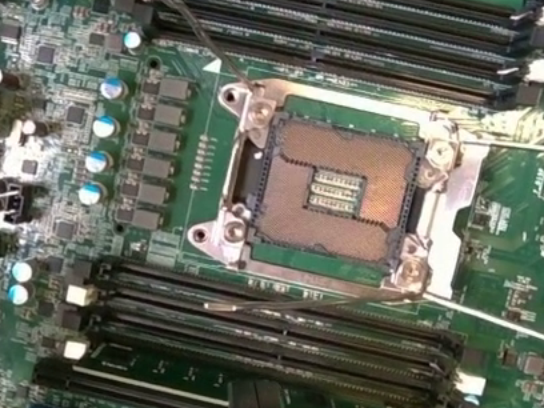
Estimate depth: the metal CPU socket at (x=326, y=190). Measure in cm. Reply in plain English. Close to 20.6 centimetres.
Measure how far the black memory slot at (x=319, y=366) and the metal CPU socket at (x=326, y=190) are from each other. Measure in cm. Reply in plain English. Looks like 7.0 centimetres.
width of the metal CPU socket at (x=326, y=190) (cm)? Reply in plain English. My estimate is 5.7 centimetres.
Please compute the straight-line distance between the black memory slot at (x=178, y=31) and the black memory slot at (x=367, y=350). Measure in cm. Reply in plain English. Around 14.4 centimetres.
